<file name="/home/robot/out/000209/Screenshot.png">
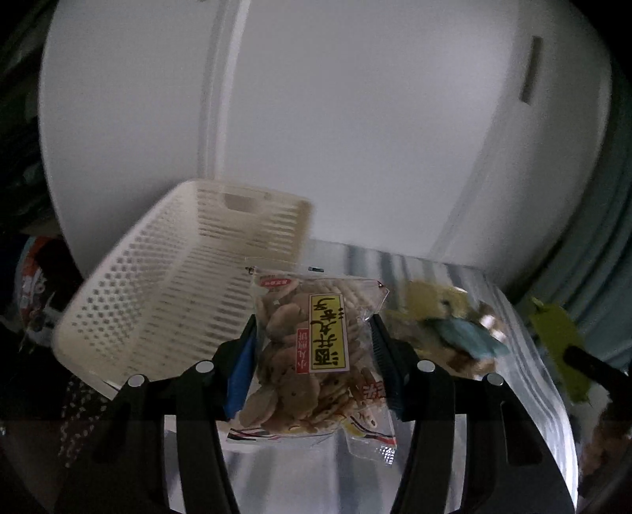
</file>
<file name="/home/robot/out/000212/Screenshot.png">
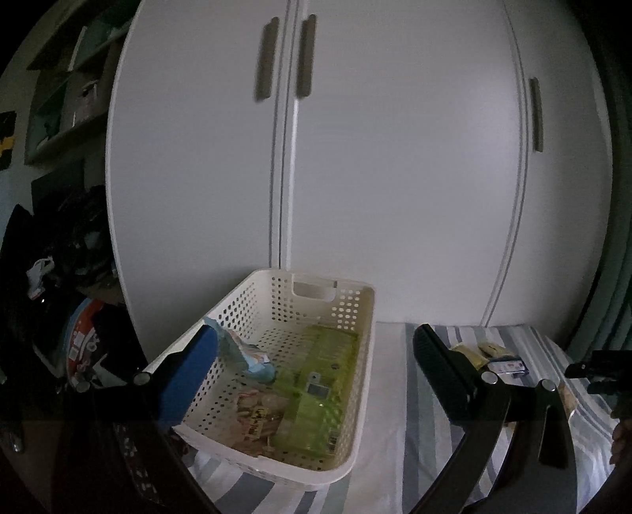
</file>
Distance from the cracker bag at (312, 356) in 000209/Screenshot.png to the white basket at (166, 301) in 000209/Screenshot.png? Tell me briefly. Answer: About 26.0 cm.
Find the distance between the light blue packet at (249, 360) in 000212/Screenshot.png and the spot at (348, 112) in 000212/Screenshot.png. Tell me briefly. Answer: Roughly 36.1 cm.
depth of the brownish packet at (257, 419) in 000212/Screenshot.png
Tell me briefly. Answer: Close to 20.1 cm.
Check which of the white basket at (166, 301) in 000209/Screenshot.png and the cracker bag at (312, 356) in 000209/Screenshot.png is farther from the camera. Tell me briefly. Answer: The white basket is the more distant one.
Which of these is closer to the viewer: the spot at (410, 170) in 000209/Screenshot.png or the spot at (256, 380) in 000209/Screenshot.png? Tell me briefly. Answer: It looks like the spot at (256, 380) in 000209/Screenshot.png is nearer.
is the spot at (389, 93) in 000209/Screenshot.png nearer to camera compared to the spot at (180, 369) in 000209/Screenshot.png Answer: No.
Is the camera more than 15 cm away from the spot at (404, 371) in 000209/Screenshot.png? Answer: No.
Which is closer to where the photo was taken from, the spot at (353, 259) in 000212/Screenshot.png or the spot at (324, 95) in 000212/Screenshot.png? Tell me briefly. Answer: Going with the spot at (324, 95) in 000212/Screenshot.png.
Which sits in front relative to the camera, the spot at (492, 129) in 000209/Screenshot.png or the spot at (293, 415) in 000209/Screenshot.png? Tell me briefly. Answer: Pretty sure it's the spot at (293, 415) in 000209/Screenshot.png.
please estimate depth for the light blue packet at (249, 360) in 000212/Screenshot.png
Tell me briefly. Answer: That's 23.8 cm.
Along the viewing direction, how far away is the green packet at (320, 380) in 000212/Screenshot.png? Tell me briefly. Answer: The camera is 26.1 cm from the green packet at (320, 380) in 000212/Screenshot.png.
